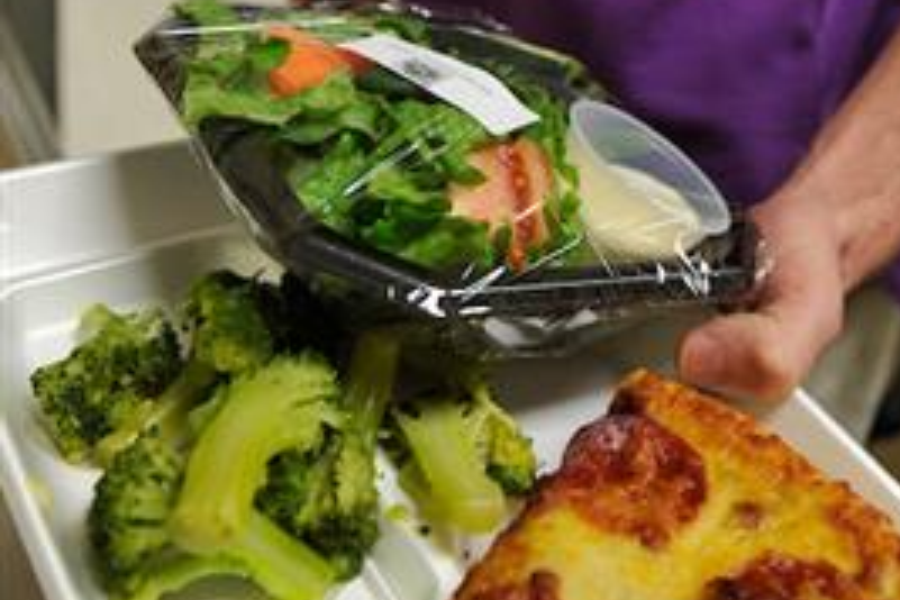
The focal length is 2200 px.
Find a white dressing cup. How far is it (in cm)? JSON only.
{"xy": [638, 187], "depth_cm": 62.8}
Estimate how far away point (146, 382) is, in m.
0.582
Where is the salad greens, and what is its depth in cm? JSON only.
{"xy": [389, 136], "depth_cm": 59.5}
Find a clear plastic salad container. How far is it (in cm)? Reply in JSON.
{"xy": [446, 176], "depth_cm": 58.9}
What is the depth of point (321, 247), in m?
0.565
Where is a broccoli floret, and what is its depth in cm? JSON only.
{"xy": [214, 497], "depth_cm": 53.2}
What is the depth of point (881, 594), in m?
0.550
